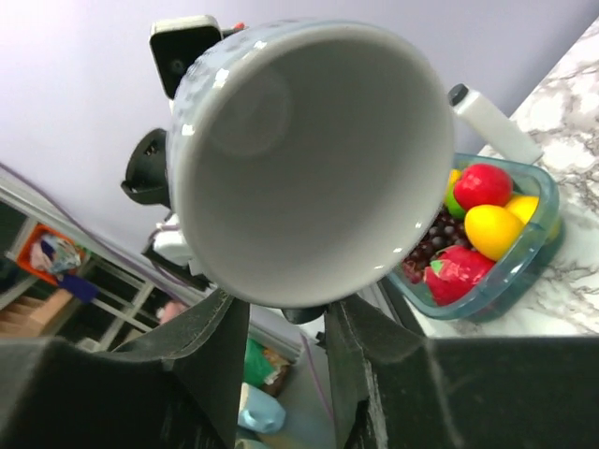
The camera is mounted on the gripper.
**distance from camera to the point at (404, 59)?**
About 82 millimetres.

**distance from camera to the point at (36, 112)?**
About 723 millimetres.

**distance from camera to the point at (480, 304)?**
About 449 millimetres.

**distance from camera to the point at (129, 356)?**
About 64 millimetres.

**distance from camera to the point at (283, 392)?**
About 895 millimetres.

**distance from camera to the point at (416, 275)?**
About 603 millimetres.

